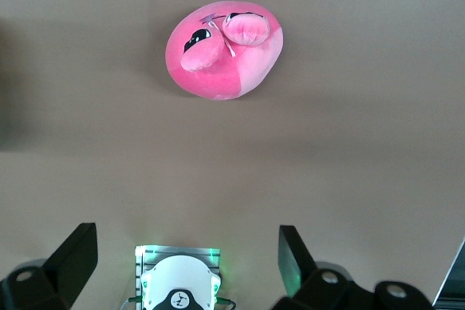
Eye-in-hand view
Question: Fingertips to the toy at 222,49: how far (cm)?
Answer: It's 24.8 cm.

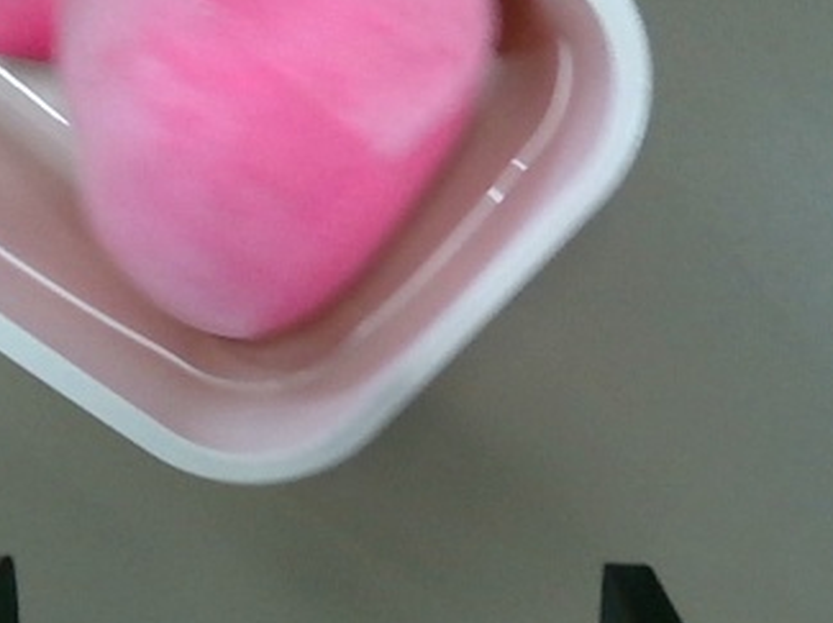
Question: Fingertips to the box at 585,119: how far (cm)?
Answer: It's 22.9 cm.

